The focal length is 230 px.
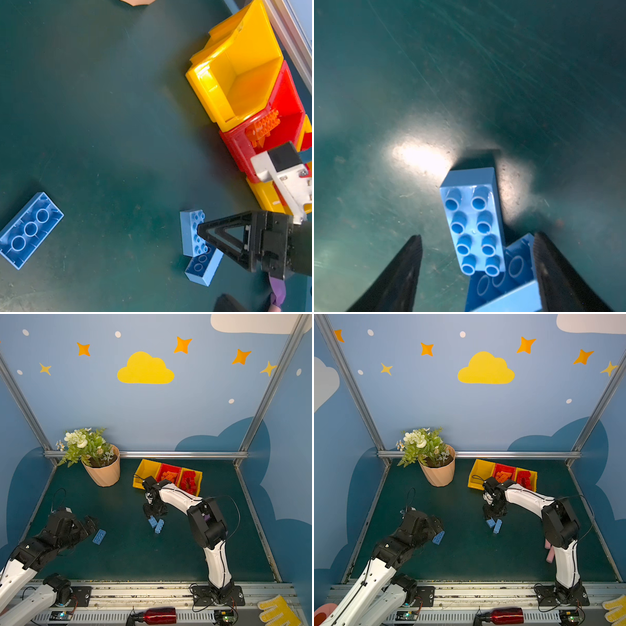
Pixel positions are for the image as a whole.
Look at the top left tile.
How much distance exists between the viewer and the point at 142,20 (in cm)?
37.1

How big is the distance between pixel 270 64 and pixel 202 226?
330 millimetres

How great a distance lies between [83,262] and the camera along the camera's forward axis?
24.7 centimetres

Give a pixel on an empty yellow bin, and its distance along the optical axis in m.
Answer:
[236,80], 0.530 m

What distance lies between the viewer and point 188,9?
0.463m

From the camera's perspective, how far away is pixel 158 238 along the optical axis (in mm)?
341

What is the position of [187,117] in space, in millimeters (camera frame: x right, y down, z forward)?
(46, -58, 425)

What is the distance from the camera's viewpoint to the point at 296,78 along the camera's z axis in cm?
69.2

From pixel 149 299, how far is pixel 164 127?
23.6cm

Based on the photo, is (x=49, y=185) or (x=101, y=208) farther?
(x=101, y=208)

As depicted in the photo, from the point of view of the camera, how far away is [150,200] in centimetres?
33.9

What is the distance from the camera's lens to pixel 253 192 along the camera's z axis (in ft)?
1.797

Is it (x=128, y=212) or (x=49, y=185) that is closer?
(x=49, y=185)

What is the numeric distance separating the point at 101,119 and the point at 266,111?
0.907 feet

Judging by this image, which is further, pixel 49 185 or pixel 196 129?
pixel 196 129

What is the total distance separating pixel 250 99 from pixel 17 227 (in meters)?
0.409

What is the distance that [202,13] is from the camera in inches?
19.53

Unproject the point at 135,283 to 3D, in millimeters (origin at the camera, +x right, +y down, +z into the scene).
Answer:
(-28, 159, 301)
